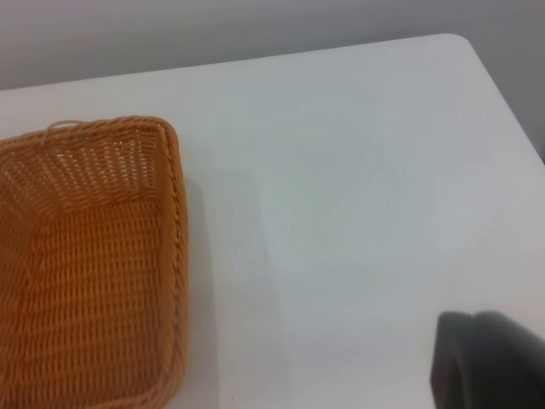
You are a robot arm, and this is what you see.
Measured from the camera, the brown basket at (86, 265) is 507 mm away.
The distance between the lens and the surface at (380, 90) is 654 mm.
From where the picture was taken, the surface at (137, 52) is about 752 mm away.
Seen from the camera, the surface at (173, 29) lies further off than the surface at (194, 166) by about 140 mm.
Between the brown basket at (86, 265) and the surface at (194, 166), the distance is 162 mm.
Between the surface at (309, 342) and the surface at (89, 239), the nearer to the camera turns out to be the surface at (309, 342).
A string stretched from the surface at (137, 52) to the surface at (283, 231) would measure 392 mm.
